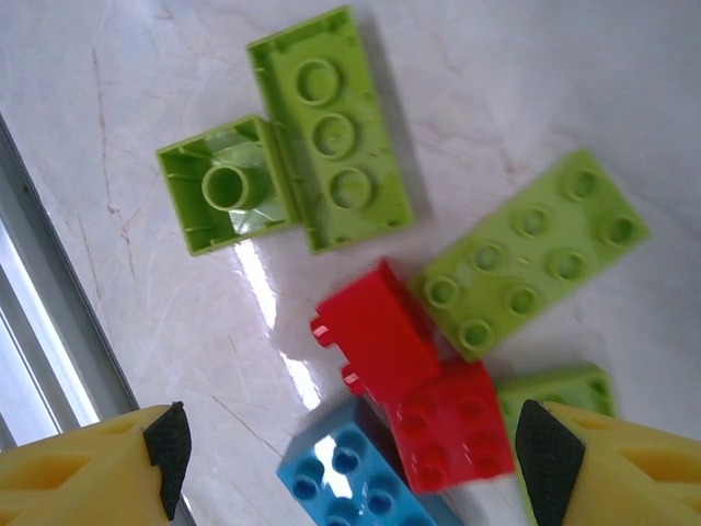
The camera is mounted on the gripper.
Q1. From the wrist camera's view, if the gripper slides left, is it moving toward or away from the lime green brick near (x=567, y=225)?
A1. Away from.

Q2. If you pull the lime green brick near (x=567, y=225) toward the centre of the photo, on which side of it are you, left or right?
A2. Left.

